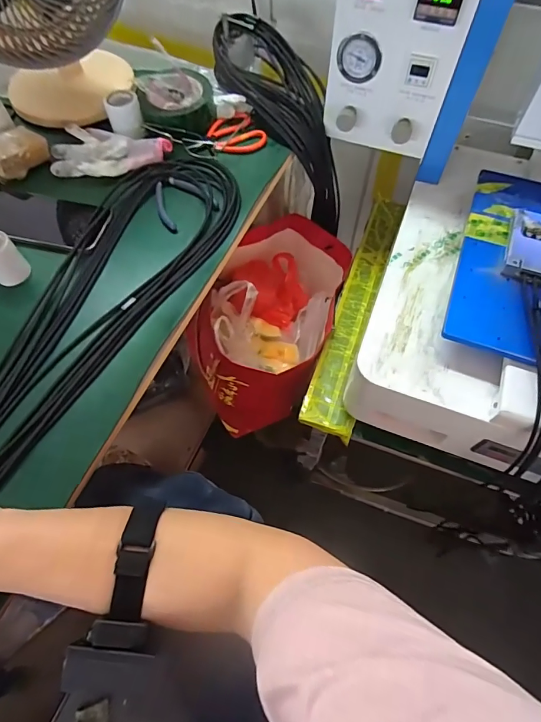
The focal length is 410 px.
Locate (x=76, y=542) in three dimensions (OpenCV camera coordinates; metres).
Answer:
(-0.139, 0.131, 0.295)

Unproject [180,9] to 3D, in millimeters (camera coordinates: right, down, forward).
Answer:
(-173, -675, 789)

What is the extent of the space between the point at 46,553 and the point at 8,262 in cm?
33.8

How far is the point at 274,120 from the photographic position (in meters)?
0.604

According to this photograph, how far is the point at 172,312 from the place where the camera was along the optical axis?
1.576 feet

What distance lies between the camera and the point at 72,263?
48.5 cm

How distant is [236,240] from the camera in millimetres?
521

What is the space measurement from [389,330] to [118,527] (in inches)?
14.67

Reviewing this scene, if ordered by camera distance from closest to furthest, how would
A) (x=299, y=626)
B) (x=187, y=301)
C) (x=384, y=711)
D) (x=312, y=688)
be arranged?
(x=384, y=711) < (x=312, y=688) < (x=299, y=626) < (x=187, y=301)

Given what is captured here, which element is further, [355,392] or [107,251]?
[355,392]

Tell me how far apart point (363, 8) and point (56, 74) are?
1.535ft

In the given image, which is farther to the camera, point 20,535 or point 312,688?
point 20,535

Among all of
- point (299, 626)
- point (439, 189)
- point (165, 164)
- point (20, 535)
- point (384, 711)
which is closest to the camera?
point (384, 711)

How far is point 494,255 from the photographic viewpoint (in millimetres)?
513

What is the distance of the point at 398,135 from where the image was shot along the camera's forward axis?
563 millimetres

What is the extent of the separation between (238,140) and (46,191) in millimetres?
283

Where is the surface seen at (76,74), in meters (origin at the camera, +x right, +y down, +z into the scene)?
(-0.309, -0.456, 0.654)

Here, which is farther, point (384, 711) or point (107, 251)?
point (107, 251)

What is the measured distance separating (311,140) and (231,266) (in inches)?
9.73

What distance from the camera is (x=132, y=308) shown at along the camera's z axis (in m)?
0.464

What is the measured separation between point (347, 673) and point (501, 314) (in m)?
0.418

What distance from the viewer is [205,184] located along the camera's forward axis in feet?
1.770

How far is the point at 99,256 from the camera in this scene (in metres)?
0.502
